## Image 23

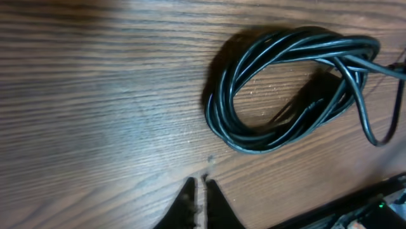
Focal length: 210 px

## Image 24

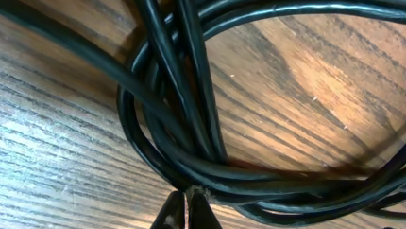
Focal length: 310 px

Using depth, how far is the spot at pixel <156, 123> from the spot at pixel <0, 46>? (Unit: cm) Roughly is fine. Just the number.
4

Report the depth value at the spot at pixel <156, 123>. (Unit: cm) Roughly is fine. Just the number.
9

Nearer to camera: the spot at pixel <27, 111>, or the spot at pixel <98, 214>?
spot at pixel <27, 111>

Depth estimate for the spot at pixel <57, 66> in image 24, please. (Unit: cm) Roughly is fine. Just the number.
8

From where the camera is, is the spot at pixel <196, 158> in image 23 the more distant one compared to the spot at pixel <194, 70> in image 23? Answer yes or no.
yes

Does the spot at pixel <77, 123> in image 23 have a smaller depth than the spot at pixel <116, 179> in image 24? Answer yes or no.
no

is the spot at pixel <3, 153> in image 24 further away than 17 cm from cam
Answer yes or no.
no

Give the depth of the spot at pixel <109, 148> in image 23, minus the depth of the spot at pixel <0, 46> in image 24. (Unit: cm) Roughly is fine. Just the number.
7

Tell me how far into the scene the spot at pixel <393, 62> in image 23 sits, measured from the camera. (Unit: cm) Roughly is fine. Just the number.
21

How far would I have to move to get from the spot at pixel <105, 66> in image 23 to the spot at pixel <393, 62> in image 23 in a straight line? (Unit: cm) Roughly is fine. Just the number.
27

